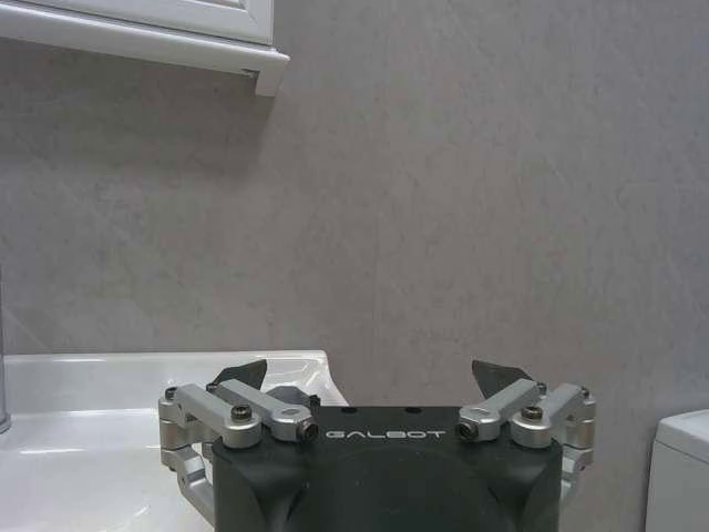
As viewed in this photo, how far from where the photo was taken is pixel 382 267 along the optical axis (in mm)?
680

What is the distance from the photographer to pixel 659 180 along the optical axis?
32.51 inches

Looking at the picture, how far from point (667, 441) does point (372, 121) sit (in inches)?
32.32

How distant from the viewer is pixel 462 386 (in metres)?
0.736

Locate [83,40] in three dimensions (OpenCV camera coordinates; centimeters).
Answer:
(-28.7, -24.7, 46.3)

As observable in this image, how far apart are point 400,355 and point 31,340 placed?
51.4cm

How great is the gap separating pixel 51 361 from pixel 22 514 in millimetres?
173

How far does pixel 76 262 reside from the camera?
0.556 m

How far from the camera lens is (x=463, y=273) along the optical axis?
721 millimetres

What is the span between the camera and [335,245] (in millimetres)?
655

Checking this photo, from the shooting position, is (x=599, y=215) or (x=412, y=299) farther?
(x=599, y=215)

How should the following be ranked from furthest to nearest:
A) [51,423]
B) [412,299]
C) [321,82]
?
1. [412,299]
2. [321,82]
3. [51,423]

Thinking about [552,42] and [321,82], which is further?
[552,42]

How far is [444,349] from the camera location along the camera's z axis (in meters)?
0.722

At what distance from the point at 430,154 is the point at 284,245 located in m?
0.274

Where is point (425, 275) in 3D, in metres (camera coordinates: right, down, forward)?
(0.123, 0.010, 0.702)

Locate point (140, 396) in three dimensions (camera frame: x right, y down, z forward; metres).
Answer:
(-0.273, 0.165, 0.559)

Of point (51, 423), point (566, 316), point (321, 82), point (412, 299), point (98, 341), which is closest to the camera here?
point (51, 423)

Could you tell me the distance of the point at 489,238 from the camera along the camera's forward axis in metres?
0.730

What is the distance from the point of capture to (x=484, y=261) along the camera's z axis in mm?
731

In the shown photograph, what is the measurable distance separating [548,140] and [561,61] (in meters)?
0.138

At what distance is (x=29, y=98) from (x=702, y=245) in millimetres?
1173

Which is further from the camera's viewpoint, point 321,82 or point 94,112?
point 321,82
